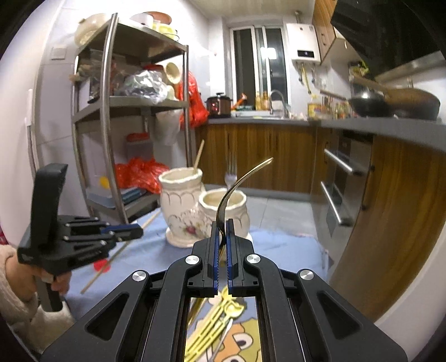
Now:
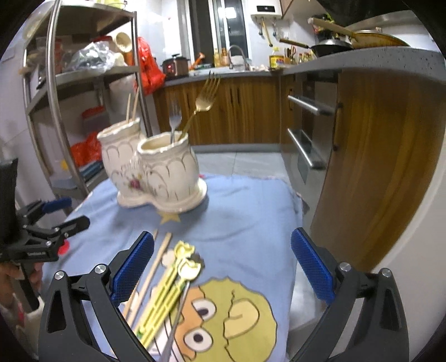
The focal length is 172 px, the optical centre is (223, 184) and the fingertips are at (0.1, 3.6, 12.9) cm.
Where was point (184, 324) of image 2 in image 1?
[224, 351]
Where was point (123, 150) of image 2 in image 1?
[185, 199]
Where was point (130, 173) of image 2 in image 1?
[188, 220]
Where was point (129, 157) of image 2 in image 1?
[191, 206]
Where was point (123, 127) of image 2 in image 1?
[188, 178]
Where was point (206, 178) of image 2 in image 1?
[251, 231]
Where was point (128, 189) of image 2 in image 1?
[182, 232]
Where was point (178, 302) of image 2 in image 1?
[221, 334]
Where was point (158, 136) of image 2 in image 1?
[216, 190]
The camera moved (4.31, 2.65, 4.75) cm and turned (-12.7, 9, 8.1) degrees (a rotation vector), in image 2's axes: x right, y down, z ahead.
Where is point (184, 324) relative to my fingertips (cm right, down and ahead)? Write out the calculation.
Same point in image 1: (224, 351)
Lens distortion: too large to triangulate
Depth by eye ≈ 12.9 cm
Right of the camera ≈ -4.0 cm
Down from the camera ≈ 14.3 cm
Offset = (right, down, depth) - fingertips = (-4.0, 14.3, 12.9) - (0.1, 3.6, 12.9) = (-4.1, 10.7, 0.0) cm
Between the fingers? no
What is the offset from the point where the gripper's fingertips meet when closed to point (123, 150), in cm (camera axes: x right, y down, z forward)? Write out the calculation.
Same point in image 1: (185, 199)
Lens distortion: too large to triangulate
Depth by eye ≈ 22.6 cm
Right of the camera ≈ -15.1 cm
Down from the camera ≈ -5.1 cm
Offset = (right, down, depth) - fingertips = (-15.1, -5.1, 22.6) - (0.1, 3.6, 12.9) = (-15.2, -8.7, 9.7) cm
Between the fingers? no
